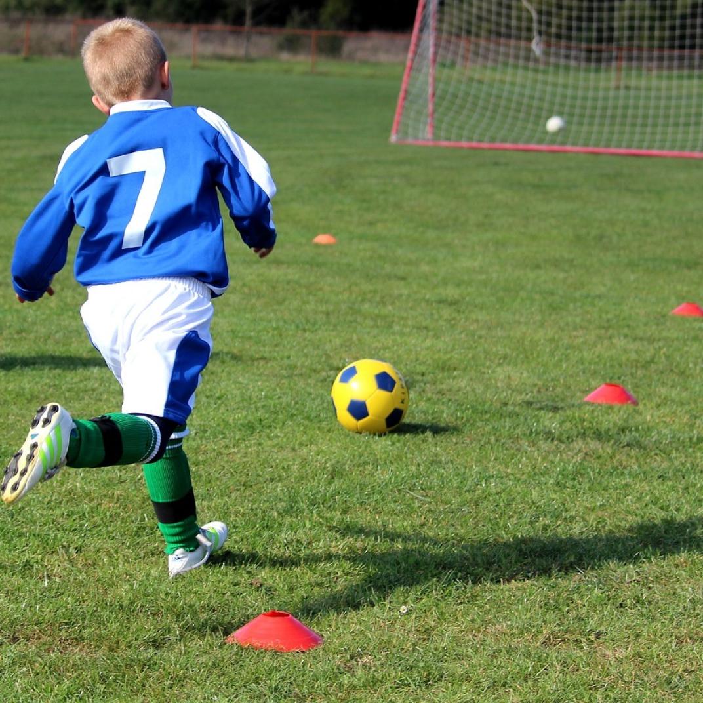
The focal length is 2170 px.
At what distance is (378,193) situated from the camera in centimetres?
2692

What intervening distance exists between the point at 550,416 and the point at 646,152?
27.8 m

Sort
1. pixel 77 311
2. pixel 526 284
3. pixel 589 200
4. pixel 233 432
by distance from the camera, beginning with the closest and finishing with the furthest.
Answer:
pixel 233 432 < pixel 77 311 < pixel 526 284 < pixel 589 200

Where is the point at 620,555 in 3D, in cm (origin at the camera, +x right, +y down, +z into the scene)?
(92, 70, 744)

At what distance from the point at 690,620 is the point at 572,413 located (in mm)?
4481

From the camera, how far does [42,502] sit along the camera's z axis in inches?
321

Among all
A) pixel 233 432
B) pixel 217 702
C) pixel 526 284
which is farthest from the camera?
pixel 526 284

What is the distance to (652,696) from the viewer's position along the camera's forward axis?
18.2 ft

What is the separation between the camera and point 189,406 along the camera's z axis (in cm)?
646

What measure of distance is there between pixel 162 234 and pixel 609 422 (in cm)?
458

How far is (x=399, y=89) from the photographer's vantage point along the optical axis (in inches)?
2830

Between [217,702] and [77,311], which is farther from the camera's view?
[77,311]

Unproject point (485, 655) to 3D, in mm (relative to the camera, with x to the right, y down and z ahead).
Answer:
(366, 830, 5937)

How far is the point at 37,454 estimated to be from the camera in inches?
220

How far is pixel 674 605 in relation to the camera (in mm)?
6641

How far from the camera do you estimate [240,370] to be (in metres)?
12.2

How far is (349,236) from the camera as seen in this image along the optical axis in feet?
70.7

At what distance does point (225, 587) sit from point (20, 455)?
1305mm

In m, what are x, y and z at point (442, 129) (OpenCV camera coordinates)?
(1.87, -4.54, 44.47)

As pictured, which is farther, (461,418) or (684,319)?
(684,319)

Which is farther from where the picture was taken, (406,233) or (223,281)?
(406,233)

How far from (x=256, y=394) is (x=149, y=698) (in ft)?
19.0

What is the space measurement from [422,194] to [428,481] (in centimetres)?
1840
